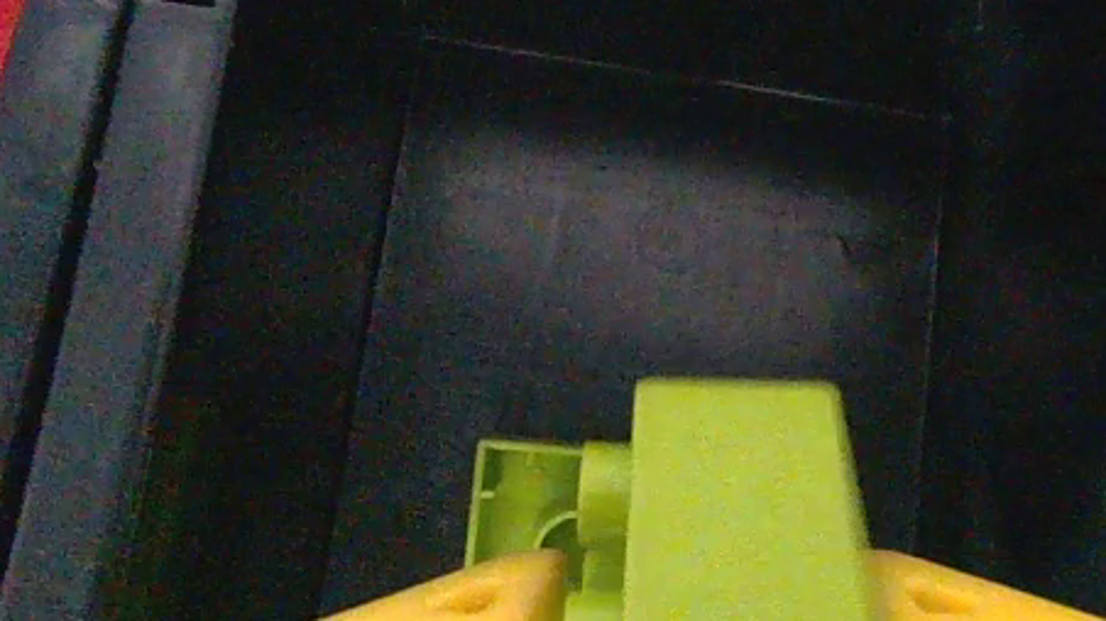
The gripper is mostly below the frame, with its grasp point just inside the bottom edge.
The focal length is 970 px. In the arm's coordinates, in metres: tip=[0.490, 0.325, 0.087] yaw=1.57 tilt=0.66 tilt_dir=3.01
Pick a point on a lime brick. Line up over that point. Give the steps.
Lime brick: at (737, 578)
Where the gripper would land: (706, 598)
Gap right in the image ~ 0.000 m
Gap up in the image ~ 0.004 m
Image right, in the arm's axes = (cos(yaw), sin(yaw)) = (cos(1.57), sin(1.57)) = (0.001, 1.000)
Image up, in the arm's axes = (-sin(yaw), cos(yaw)) = (-1.000, 0.001)
Move = gap right * image right + gap up * image up = 0.000 * (0.001, 1.000) + 0.004 * (-1.000, 0.001) = (-0.004, 0.000) m
New position = tip + move = (0.490, 0.325) + (-0.004, 0.000) = (0.486, 0.325) m
Distance to move = sqrt((-0.004)**2 + 0.000**2) = 0.004 m
Lined up before the move (within 0.02 m)? 0.004 < 0.02, so yes
